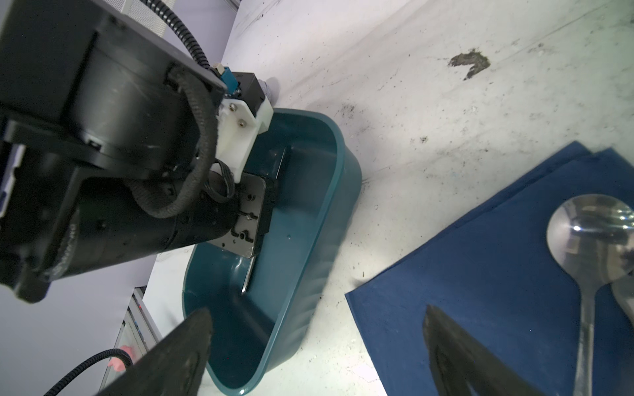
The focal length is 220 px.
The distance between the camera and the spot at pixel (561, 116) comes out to 15.3 cm.
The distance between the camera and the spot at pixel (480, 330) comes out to 14.8 cm.
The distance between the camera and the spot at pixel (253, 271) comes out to 29.1 cm.
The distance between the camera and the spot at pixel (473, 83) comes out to 19.1 cm.
